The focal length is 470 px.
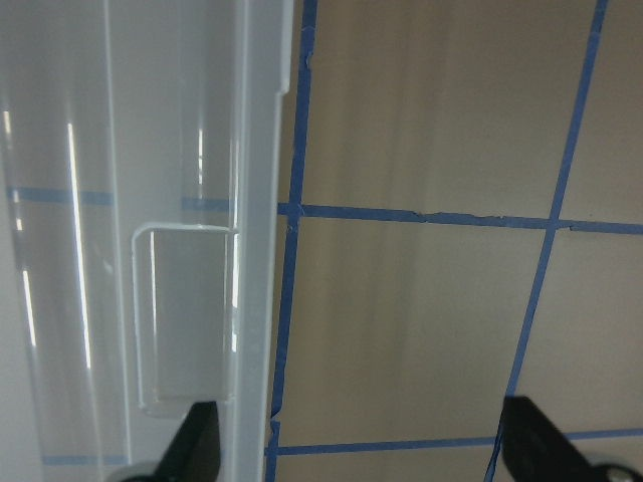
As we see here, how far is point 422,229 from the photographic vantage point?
1.338 ft

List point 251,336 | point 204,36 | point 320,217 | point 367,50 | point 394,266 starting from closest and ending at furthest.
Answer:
point 251,336 < point 204,36 < point 367,50 < point 320,217 < point 394,266

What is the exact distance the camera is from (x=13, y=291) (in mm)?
362

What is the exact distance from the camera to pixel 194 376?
0.41 meters

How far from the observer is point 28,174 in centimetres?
33.8

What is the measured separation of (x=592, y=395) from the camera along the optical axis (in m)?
0.50

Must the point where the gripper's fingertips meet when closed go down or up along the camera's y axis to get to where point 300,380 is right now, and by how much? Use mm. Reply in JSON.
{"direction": "down", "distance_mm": 71}

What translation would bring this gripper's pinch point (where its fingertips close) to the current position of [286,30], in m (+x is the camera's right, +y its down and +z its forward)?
(-0.024, -0.130, 0.001)

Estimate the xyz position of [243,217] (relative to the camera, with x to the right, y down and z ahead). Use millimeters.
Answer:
(-31, -9, 183)

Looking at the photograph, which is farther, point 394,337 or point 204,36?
point 394,337

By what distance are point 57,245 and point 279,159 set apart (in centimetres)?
18.3

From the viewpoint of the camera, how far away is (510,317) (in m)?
0.45

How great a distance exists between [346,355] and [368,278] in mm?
79

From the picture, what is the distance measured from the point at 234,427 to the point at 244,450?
0.046ft

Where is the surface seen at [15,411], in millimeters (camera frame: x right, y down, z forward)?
(-261, 144, 393)

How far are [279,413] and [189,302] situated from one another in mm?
140

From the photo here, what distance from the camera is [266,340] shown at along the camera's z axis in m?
0.20

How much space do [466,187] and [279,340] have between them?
21.2 centimetres

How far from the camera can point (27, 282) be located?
1.187 ft

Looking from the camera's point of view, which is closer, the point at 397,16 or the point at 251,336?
the point at 251,336

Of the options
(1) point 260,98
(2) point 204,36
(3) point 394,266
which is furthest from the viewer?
(3) point 394,266

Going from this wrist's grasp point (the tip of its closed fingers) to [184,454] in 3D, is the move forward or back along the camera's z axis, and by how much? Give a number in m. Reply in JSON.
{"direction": "back", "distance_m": 0.046}

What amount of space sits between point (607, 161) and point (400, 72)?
21.2cm

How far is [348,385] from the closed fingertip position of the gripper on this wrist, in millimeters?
295

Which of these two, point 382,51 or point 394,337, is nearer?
point 382,51

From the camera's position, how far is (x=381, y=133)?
37.5 centimetres

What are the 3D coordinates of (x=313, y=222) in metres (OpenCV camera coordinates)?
(-0.008, -0.016, 0.388)
